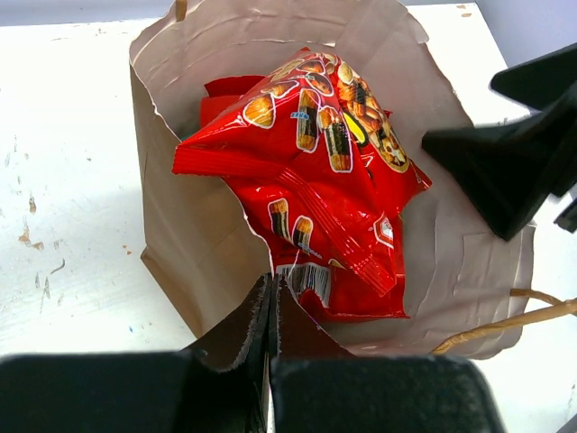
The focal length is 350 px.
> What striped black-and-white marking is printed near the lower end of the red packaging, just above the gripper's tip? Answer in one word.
Barcode
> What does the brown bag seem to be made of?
The bag seems to be made of paper.
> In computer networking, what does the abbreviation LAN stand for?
Local area network
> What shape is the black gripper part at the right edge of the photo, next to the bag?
It is angular, with pointed, wedge-like parts.
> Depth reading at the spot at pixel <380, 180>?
Approximately 17.0 cm.
